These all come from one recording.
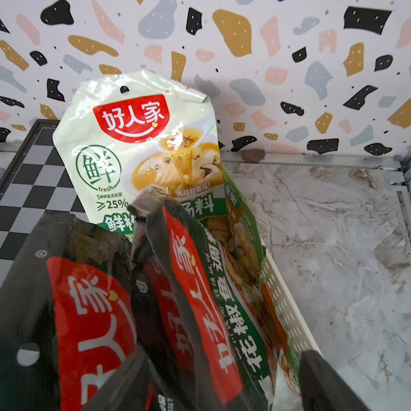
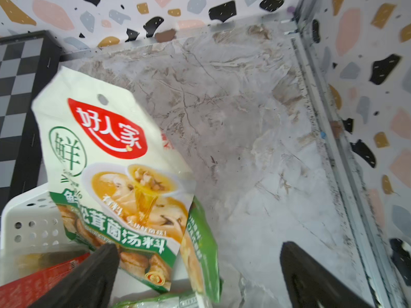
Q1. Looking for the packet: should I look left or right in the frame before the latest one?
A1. left

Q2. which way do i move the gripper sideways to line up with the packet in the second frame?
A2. left

